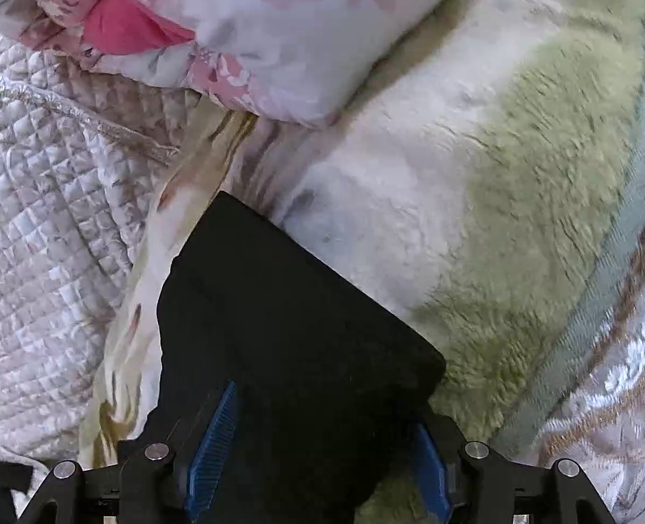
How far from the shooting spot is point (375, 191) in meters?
0.13

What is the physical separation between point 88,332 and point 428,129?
574mm

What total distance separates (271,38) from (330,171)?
7.4cm

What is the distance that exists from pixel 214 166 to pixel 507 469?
0.32 m

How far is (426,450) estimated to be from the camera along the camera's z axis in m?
0.08

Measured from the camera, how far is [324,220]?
0.511 ft

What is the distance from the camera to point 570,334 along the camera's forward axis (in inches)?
3.00

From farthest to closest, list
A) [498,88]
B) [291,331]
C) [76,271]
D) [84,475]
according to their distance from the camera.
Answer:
[76,271] > [291,331] > [498,88] > [84,475]

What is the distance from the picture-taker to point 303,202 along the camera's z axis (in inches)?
6.79

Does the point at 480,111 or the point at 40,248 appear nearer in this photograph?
the point at 480,111

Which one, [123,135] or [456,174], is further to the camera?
[123,135]

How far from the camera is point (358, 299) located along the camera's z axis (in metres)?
0.12

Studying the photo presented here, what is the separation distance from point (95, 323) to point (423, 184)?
551mm

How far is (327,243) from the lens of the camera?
0.494 ft

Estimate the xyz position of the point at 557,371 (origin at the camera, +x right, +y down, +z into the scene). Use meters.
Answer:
(0.071, 0.030, 0.077)

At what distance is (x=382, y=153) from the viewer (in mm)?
134

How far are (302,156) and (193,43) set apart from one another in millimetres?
236

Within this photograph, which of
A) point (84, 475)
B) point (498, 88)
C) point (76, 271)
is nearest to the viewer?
point (84, 475)

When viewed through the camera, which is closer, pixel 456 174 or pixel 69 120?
pixel 456 174

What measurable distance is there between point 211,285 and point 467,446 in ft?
0.47

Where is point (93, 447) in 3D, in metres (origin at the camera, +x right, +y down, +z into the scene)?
(-0.415, 0.320, 0.420)

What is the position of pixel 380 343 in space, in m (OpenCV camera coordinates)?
(0.020, 0.027, 0.110)

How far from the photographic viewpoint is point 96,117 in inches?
13.83
